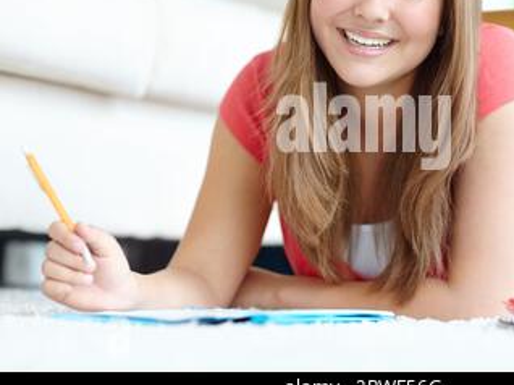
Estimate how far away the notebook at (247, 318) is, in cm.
176.0
